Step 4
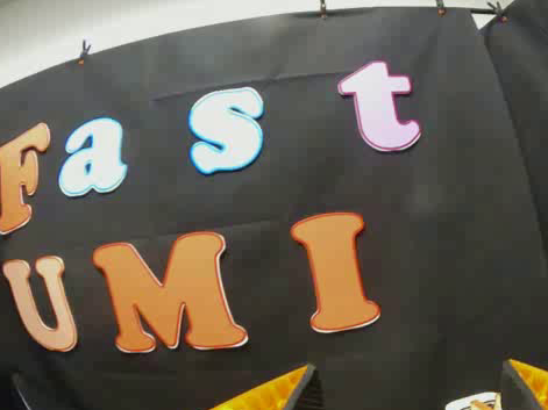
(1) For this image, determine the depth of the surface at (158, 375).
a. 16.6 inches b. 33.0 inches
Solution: b.
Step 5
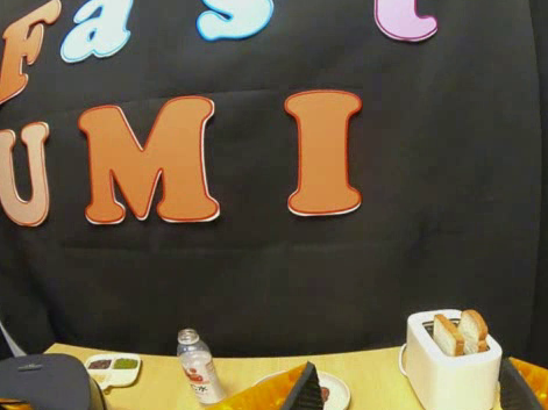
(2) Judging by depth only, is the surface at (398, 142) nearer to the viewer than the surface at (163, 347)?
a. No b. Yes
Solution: b.
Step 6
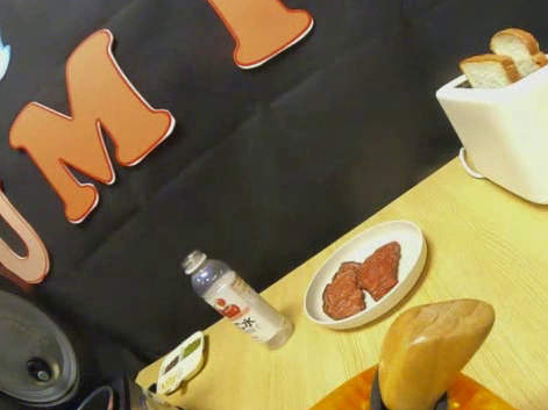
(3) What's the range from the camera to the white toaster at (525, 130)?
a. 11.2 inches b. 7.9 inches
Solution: a.
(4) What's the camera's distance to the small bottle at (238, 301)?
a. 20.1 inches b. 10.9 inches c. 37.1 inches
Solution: a.
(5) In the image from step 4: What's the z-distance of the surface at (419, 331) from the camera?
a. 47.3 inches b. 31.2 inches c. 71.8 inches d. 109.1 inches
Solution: b.
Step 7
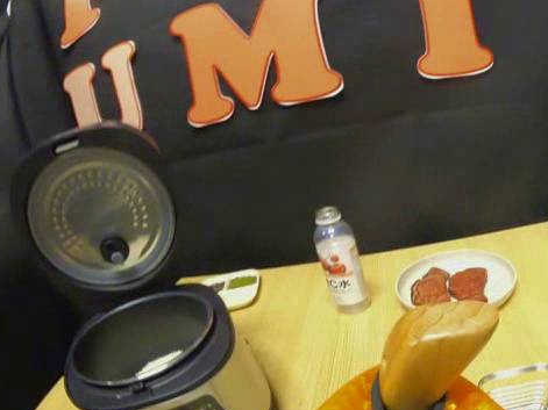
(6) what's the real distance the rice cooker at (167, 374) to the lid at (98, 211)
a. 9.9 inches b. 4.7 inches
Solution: a.
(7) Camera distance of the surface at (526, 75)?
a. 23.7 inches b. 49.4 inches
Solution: a.
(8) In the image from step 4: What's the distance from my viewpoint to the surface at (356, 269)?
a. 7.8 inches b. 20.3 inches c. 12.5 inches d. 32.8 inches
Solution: d.
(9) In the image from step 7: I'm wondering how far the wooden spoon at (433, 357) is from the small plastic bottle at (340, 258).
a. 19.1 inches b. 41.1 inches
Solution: a.
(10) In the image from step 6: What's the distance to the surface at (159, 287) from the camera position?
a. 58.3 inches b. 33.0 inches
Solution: b.
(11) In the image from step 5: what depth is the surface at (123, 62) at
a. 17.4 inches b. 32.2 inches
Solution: b.
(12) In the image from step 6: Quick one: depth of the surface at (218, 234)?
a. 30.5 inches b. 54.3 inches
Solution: a.
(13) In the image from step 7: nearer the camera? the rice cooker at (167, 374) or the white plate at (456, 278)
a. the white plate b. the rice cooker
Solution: b.
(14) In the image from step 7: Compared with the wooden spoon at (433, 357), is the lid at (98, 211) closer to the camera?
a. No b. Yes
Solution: a.
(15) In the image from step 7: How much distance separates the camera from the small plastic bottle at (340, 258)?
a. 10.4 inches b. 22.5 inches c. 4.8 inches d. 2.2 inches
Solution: b.
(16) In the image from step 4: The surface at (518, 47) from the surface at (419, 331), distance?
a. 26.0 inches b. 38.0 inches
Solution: b.
